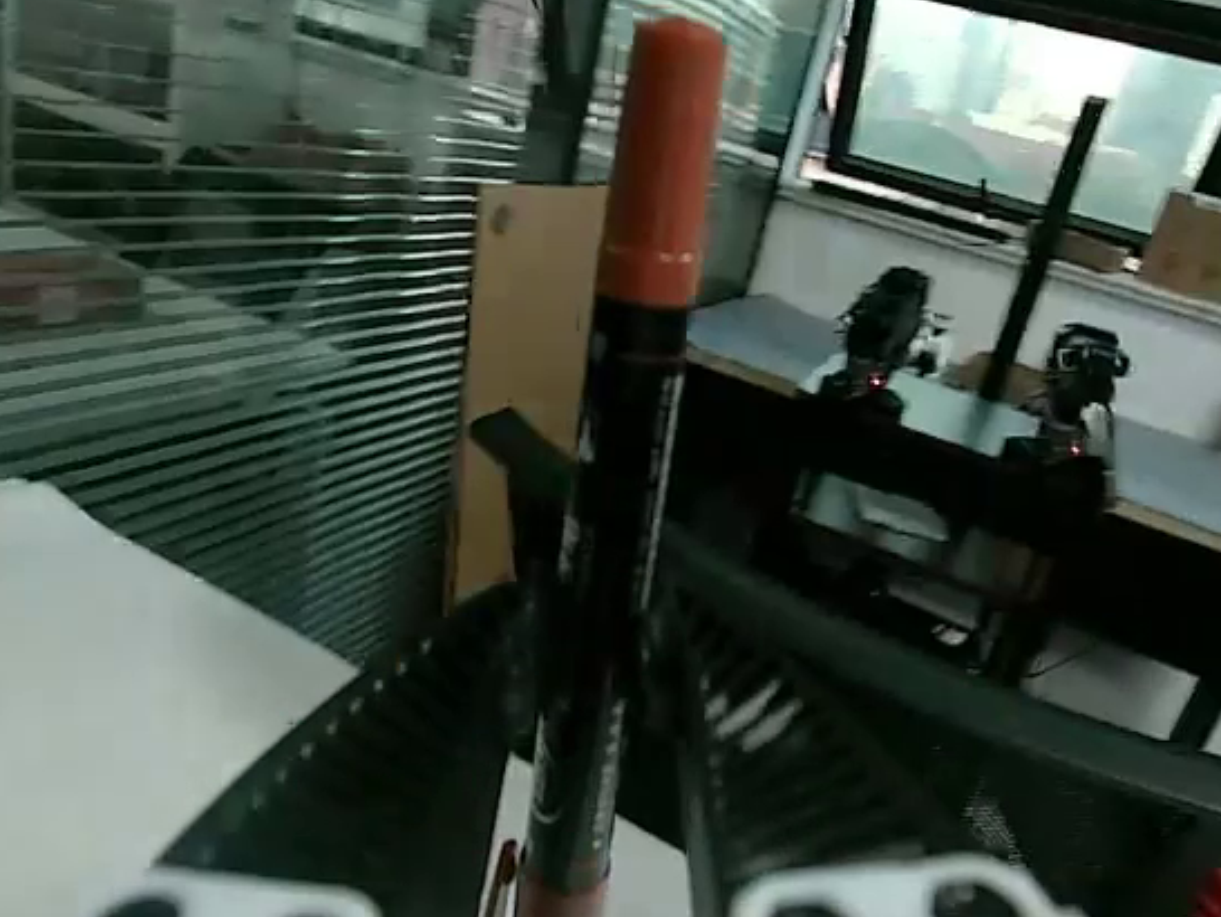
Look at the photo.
- the brown cap located at (x=651, y=249) width, estimated (mm): 11
- the brown cap located at (x=651, y=249) tip-to-tip length (mm): 31
- distance the small box located at (x=1204, y=249) to the brown cap located at (x=651, y=249) (mm): 1879
- the small box located at (x=1204, y=249) distance to camera (mm): 1707
- the brown cap located at (x=651, y=249) camera range (mm): 116
